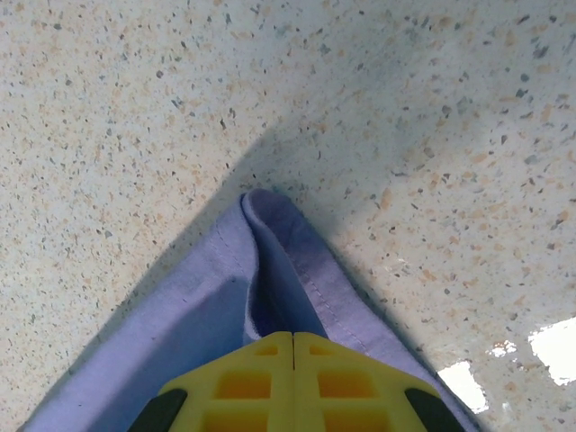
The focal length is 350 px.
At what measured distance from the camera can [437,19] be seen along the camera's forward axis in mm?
116

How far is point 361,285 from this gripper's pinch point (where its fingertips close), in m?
0.059

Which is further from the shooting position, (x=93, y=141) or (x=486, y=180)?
(x=93, y=141)

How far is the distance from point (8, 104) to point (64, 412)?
20.5cm

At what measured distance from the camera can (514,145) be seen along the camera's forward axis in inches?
4.53

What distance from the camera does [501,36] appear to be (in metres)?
0.110

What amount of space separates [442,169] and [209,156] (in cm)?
9.7

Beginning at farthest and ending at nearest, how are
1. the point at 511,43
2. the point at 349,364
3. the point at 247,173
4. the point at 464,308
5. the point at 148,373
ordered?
the point at 148,373, the point at 247,173, the point at 464,308, the point at 511,43, the point at 349,364

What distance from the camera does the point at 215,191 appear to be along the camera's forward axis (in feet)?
0.526

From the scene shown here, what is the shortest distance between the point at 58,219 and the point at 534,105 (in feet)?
0.766

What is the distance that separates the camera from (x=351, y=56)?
12.8 centimetres

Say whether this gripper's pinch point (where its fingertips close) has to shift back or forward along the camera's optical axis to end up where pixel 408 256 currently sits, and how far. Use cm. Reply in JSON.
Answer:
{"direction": "forward", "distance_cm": 4.2}

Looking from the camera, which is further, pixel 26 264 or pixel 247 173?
pixel 26 264

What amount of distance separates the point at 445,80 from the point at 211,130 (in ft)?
0.311

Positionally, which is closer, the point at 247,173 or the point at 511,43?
the point at 511,43

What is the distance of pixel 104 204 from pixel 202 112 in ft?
0.258

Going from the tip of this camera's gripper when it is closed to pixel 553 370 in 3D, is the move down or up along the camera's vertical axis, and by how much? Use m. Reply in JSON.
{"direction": "down", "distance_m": 0.019}

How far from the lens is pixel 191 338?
188 millimetres

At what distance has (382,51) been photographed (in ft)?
0.406

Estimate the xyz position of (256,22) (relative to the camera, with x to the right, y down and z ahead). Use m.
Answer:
(-0.013, -0.078, 0.137)

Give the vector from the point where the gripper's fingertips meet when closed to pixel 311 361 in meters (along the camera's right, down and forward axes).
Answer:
(0.003, -0.005, -0.020)

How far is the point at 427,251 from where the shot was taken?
132 mm

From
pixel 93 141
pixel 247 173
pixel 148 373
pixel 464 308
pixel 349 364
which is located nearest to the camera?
pixel 349 364

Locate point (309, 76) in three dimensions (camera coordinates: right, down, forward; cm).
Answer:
(0.8, -5.5, 13.4)

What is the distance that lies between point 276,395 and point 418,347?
0.325 ft

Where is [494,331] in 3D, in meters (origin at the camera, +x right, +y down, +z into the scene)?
(0.076, 0.041, 0.129)

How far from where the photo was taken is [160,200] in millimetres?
173
